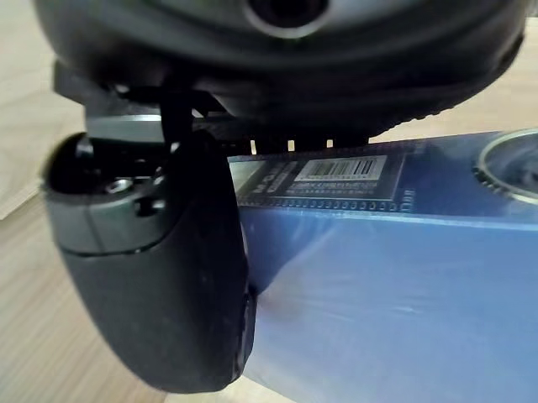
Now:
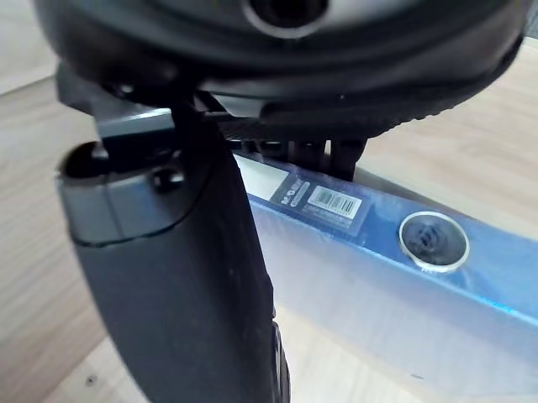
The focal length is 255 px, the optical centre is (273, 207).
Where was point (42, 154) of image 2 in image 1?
hidden
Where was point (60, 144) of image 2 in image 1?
hidden
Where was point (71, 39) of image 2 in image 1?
on the gripper
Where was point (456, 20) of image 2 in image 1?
on the gripper
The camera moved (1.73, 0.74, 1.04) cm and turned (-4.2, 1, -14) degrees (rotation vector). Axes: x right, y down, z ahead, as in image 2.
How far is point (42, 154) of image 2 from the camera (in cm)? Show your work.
In image 1: hidden, so can't triangulate
Depth: about 21.8 cm
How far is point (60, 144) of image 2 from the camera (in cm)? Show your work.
In image 1: hidden, so can't triangulate
Depth: about 22.6 cm
